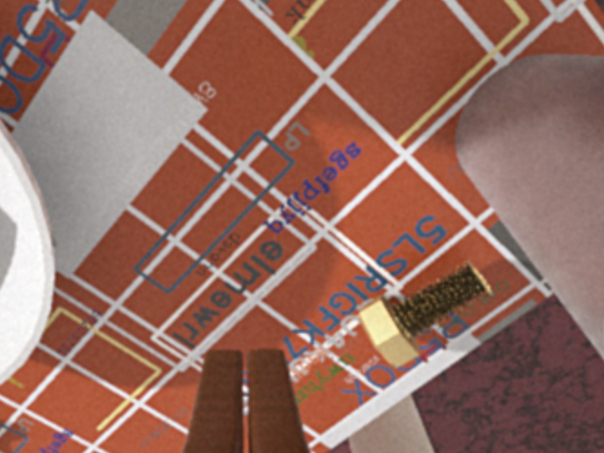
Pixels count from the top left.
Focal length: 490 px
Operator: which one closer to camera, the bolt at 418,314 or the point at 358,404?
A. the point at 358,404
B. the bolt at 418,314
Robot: B
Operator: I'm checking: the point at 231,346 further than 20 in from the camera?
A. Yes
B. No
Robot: B
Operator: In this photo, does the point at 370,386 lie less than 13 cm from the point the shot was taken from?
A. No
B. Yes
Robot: A
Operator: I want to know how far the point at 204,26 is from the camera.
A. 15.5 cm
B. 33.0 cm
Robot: A
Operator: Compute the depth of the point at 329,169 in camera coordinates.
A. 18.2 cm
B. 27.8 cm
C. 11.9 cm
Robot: A
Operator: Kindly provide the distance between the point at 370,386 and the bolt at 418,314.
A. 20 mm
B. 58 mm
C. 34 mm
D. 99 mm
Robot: B
